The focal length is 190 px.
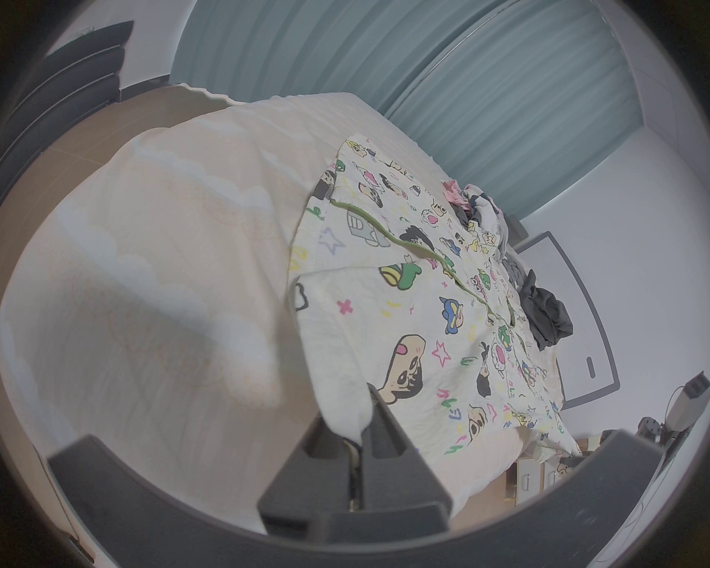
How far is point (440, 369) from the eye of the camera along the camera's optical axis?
12.5cm

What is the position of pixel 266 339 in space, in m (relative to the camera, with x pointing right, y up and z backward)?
(-0.040, -0.025, -0.080)

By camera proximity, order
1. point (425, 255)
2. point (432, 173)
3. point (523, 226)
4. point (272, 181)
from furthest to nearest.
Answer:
1. point (523, 226)
2. point (432, 173)
3. point (425, 255)
4. point (272, 181)

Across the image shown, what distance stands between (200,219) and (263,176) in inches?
2.60

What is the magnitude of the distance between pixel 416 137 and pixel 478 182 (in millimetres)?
687

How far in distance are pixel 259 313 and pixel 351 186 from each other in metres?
0.159

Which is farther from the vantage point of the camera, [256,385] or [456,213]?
[456,213]

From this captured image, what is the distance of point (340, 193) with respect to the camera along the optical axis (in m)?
0.163

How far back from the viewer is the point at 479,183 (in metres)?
1.356

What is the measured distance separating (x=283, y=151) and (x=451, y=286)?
22.7cm

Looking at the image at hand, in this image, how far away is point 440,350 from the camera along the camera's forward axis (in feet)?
0.443

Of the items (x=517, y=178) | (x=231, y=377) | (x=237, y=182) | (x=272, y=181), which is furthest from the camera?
(x=517, y=178)

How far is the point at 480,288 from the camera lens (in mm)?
287

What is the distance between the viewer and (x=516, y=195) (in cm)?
137.0

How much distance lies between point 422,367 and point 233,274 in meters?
0.124

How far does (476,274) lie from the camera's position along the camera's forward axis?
1.001 feet

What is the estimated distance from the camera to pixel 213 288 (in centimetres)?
7.7

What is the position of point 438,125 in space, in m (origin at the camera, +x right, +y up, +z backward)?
(0.580, 1.103, -1.028)

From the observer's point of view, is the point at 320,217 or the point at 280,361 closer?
the point at 280,361

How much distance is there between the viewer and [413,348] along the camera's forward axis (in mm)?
117

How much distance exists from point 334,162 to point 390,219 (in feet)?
0.326

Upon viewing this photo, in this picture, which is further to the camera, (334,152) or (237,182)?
(334,152)

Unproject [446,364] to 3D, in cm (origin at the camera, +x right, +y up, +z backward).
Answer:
(7.0, -6.1, -13.2)
